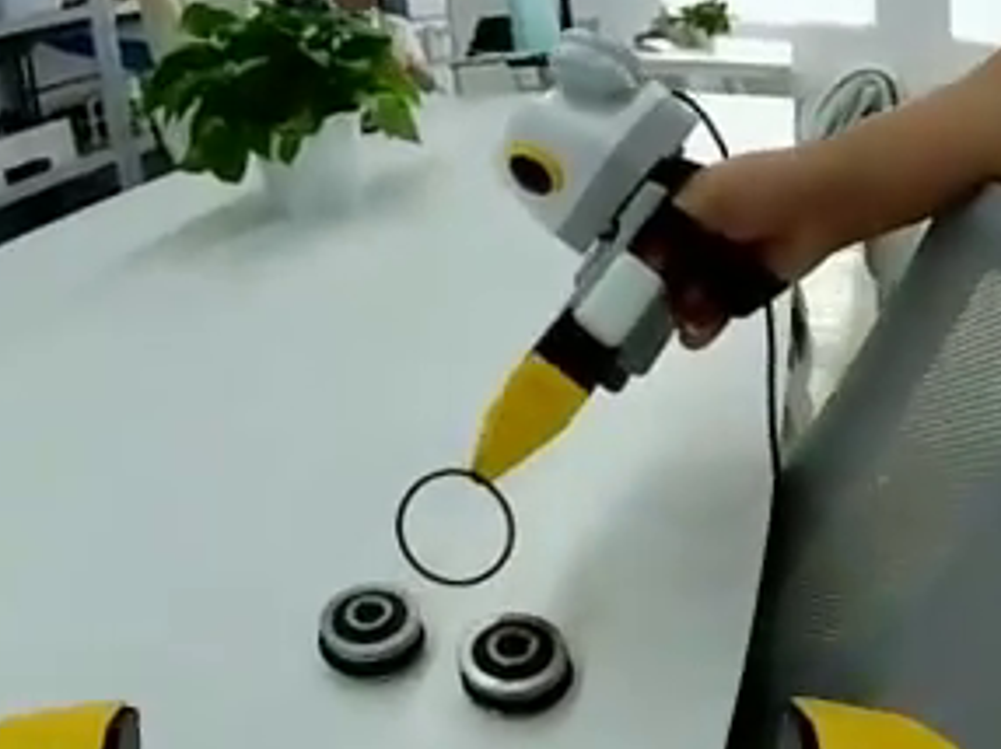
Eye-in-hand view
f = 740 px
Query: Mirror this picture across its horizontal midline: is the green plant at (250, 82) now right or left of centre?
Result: Left
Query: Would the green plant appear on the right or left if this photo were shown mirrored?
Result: Right
